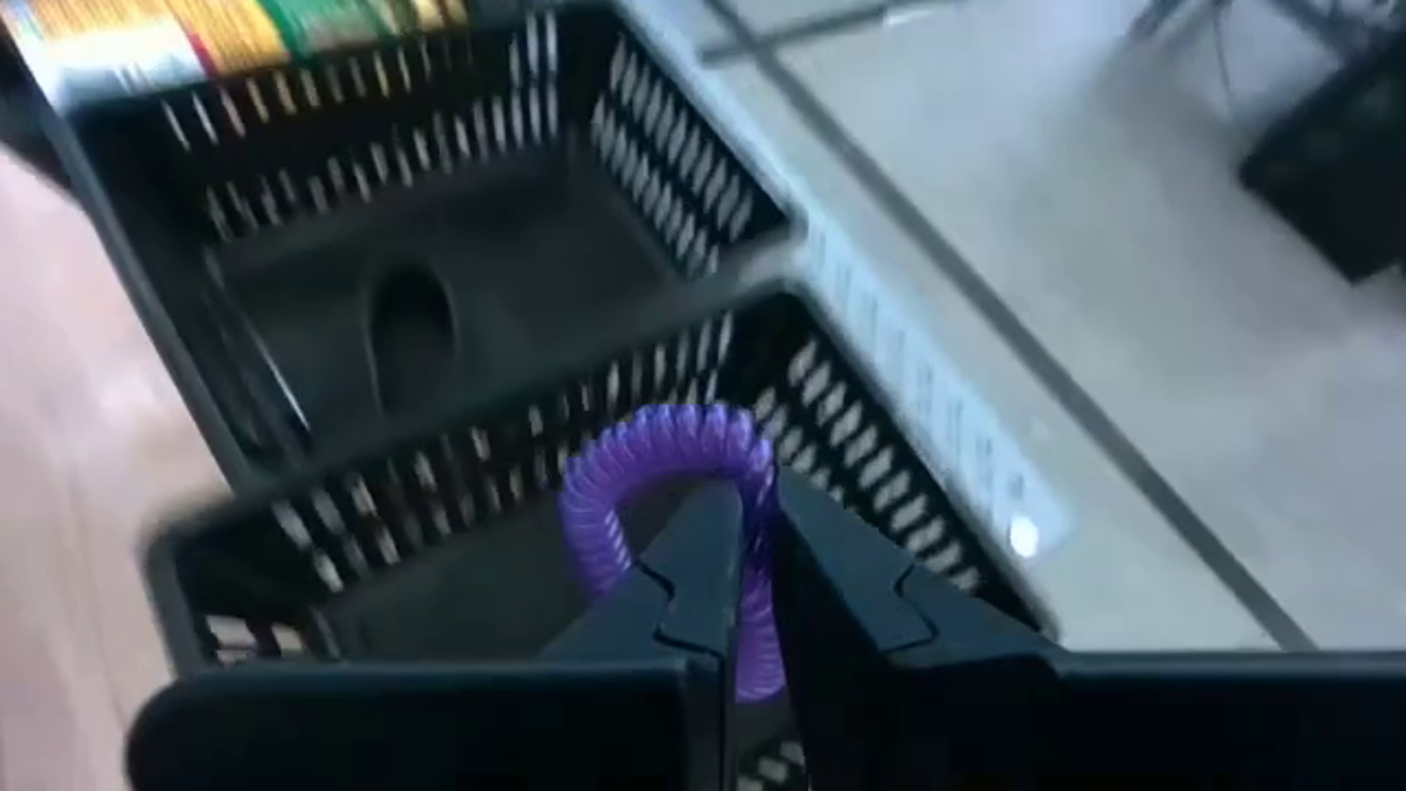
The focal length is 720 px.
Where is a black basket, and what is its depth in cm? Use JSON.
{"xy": [387, 209], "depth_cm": 24.9}
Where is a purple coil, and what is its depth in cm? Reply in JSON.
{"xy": [682, 440], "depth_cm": 10.4}
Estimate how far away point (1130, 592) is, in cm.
139.2
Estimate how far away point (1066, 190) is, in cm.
193.3
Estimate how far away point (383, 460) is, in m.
0.174
